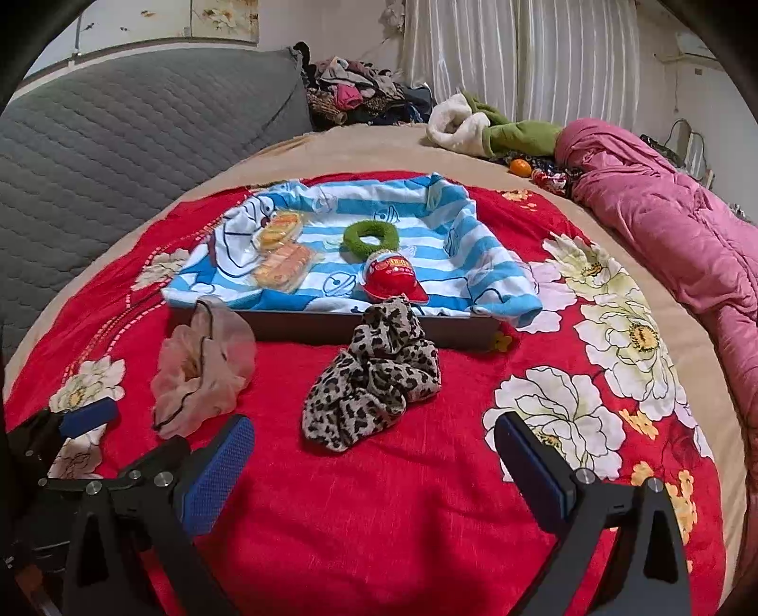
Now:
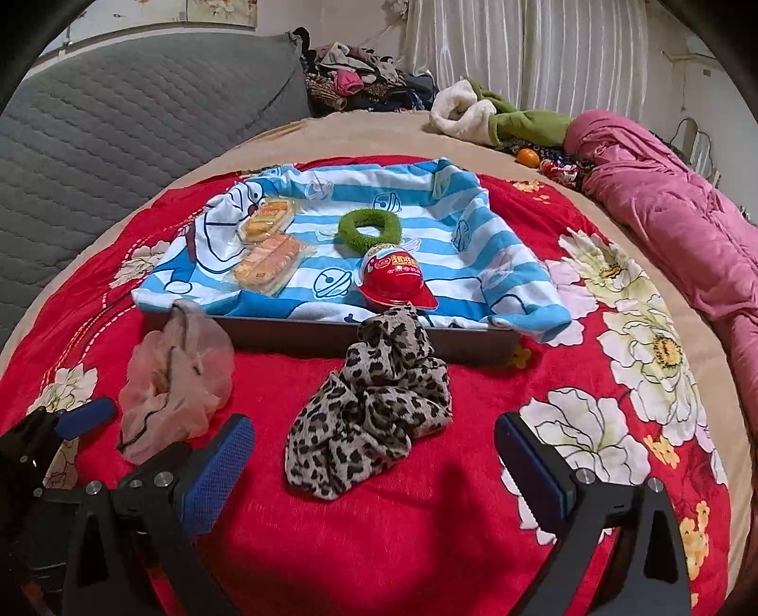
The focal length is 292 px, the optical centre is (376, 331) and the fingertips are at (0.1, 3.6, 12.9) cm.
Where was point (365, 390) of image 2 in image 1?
[368, 360]
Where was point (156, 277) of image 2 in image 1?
[182, 279]
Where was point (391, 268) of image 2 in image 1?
[389, 269]
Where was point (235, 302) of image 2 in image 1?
[257, 298]
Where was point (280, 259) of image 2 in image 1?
[294, 264]
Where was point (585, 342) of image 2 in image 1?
[561, 329]
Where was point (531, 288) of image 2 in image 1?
[507, 282]
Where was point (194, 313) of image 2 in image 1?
[218, 308]
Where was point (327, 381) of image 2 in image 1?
[338, 356]
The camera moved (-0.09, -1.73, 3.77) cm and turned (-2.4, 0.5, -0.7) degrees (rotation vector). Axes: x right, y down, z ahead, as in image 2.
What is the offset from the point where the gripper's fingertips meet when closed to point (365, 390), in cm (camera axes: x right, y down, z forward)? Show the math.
In image 1: (368, 360)
Lens distortion: small
Corrected for the turn = (368, 360) rotated by (2.4, -0.5, 0.7) degrees = (365, 348)
Parallax in y = 348 − 390 = -42 px
Pixels from centre = 348 − 331 = 17 px
Depth = (focal length × move down − pixels from centre × move ahead) ÷ parallax = (292 × (-1.73) − 17 × 3.77) ÷ (-42) = (-505.16 − 64.09) ÷ (-42) = -569.25 ÷ (-42) = 13.6 cm
Right of the camera = (x − centre x) × depth ÷ focal length = (365 − 376) × 13.6 ÷ 292 = -0.5 cm
Down from the camera = (y − centre y) × depth ÷ focal length = (390 − 331) × 13.6 ÷ 292 = 2.7 cm
From the fingertips = (right, down, depth) − fingertips = (-0.5, 2.7, 13.6) − (0.1, 3.6, 12.9) = (-0.6, -0.9, 0.7) cm
Between the fingers? maybe
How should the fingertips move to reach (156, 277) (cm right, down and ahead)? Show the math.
In image 1: (182, 279)
Lens distortion: too large to triangulate
Depth by eye ≈ 20.7 cm
Right of the camera ≈ -20.0 cm
Down from the camera ≈ -4.9 cm
From the fingertips = (right, down, depth) − fingertips = (-20.0, -4.9, 20.7) − (0.1, 3.6, 12.9) = (-20.1, -8.5, 7.8) cm
Between the fingers? no
